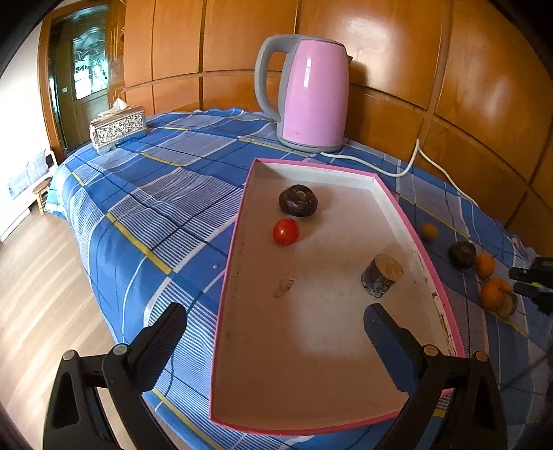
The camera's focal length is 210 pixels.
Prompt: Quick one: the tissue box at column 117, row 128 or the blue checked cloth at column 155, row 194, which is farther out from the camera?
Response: the tissue box

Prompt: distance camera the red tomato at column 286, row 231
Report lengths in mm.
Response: 198 mm

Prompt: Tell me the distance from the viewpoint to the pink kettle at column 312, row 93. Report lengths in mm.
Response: 316 mm

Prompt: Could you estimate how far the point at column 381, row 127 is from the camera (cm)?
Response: 44.4 cm

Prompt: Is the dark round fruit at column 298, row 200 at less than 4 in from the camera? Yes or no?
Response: no

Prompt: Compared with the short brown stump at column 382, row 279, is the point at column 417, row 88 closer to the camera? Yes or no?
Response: no

